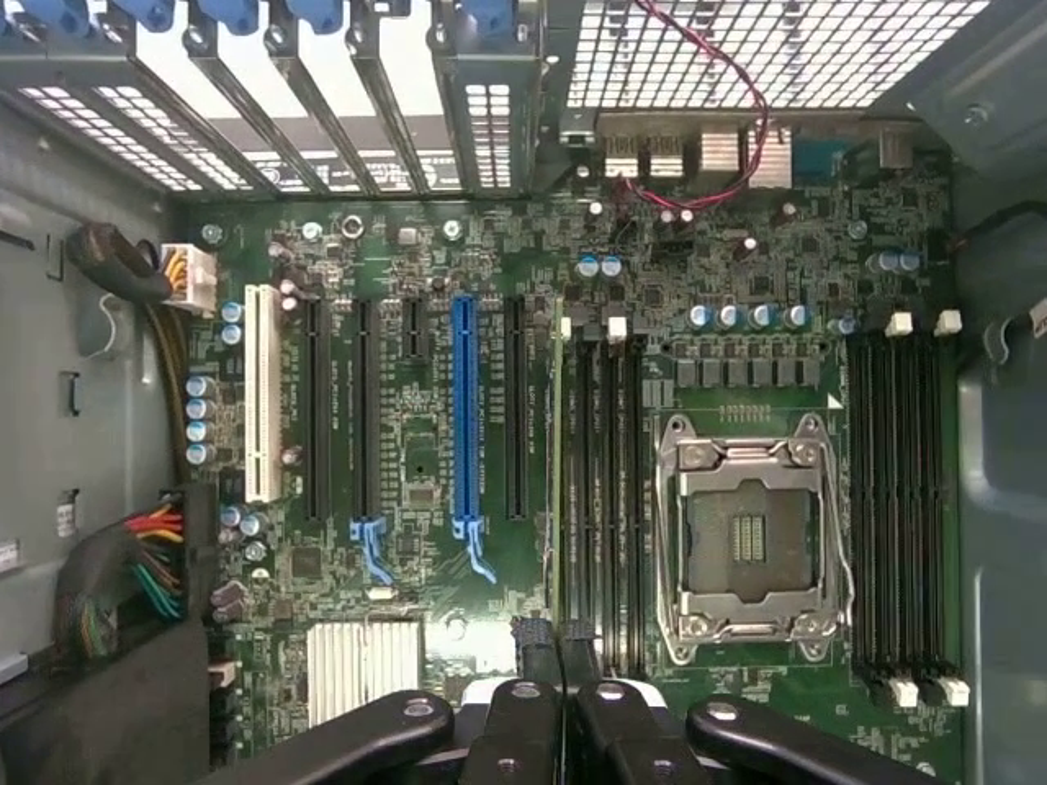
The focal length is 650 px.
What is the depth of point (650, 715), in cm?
9.3
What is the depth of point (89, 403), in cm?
21.7
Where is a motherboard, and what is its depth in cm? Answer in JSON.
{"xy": [601, 409], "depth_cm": 26.6}
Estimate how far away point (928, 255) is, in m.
0.272
